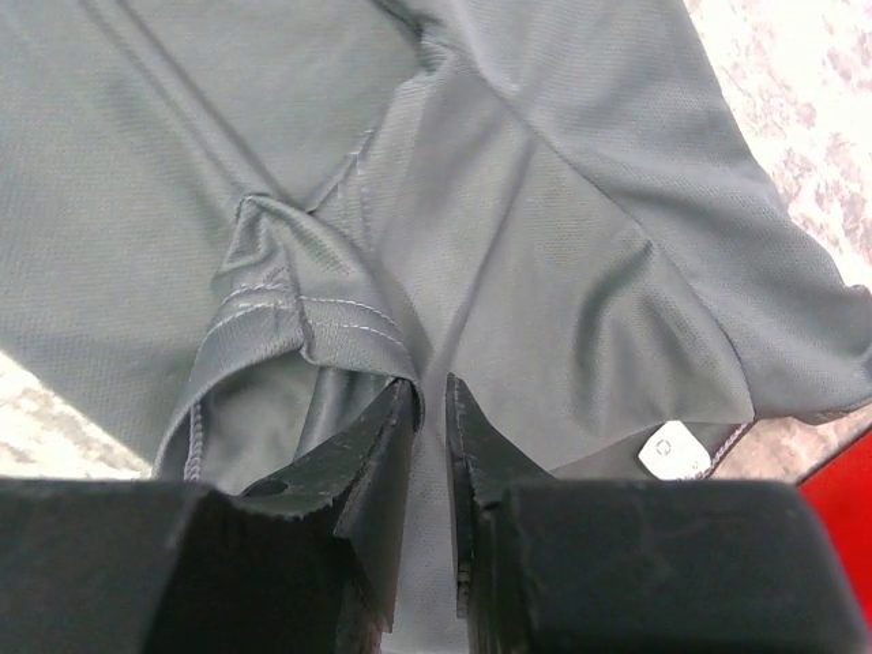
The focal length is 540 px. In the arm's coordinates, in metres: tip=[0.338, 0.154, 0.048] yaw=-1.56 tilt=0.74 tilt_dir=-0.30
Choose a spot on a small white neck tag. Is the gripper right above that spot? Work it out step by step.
Small white neck tag: pixel (673, 455)
Spot straight below the gripper: (410, 368)
Offset right in the picture ≈ 0.111 m
Offset up in the picture ≈ -0.047 m
Picture right, in the arm's axes = (cos(yaw), sin(yaw)) = (cos(-1.56), sin(-1.56)) = (0.011, -1.000)
Picture up, in the arm's axes = (-sin(yaw), cos(yaw)) = (1.000, 0.011)
Move = offset right * picture right + offset up * picture up = 0.111 * (0.011, -1.000) + (-0.047) * (1.000, 0.011) = (-0.046, -0.112) m
Goal = tip + move = (0.338, 0.154) + (-0.046, -0.112) = (0.292, 0.042) m
Length of the move = sqrt((-0.046)^2 + (-0.112)^2) = 0.121 m
Lined up (within 0.02 m)? 0.121 >= 0.02, so no
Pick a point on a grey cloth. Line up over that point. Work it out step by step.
Grey cloth: pixel (277, 207)
Spot straight below the gripper: (410, 368)
Offset right in the picture ≈ -0.038 m
Offset up in the picture ≈ 0.050 m
Picture right, in the arm's axes = (cos(yaw), sin(yaw)) = (cos(-1.56), sin(-1.56)) = (0.011, -1.000)
Picture up, in the arm's axes = (-sin(yaw), cos(yaw)) = (1.000, 0.011)
Move = offset right * picture right + offset up * picture up = -0.038 * (0.011, -1.000) + 0.050 * (1.000, 0.011) = (0.050, 0.039) m
Goal = tip + move = (0.338, 0.154) + (0.050, 0.039) = (0.388, 0.193) m
Length of the move = sqrt(0.050^2 + 0.039^2) = 0.063 m
Already lined up (within 0.02 m)? 0.063 >= 0.02, so no
